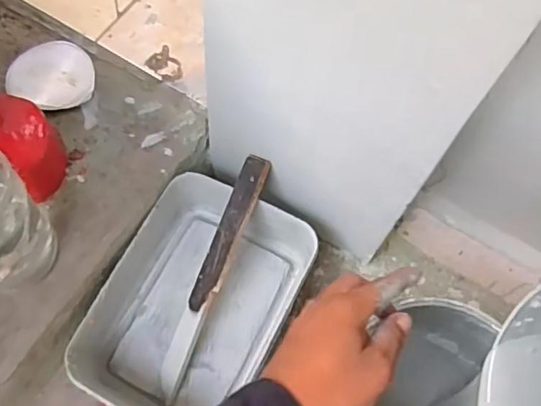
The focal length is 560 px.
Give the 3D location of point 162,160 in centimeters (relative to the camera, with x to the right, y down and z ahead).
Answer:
(-12.9, -4.9, 65.9)

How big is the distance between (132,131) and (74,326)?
23.6 centimetres

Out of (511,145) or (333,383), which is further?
(511,145)

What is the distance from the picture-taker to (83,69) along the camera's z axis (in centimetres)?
70.7

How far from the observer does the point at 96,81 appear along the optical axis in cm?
70.2

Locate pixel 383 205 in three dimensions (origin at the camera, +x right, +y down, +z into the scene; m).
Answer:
(0.112, 0.004, 0.577)

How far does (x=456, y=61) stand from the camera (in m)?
0.381

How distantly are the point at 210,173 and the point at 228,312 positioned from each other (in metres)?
0.184

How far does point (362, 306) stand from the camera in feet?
1.262

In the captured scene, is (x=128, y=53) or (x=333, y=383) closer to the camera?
(x=333, y=383)

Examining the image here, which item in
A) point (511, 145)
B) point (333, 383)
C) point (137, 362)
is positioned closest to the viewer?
point (333, 383)

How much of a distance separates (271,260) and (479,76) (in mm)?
383

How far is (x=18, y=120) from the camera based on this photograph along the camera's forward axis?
0.578m

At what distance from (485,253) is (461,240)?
29 mm

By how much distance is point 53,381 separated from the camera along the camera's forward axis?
0.645m

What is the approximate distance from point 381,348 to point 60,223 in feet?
1.298

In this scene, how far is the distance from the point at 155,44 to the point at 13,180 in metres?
0.307

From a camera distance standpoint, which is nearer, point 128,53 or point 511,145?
point 511,145

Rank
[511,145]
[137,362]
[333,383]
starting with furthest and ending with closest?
1. [137,362]
2. [511,145]
3. [333,383]

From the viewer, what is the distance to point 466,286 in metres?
0.706

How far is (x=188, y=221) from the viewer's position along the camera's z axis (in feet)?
2.386

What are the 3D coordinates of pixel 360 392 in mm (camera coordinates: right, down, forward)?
(55, 120, 356)

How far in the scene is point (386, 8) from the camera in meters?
0.372
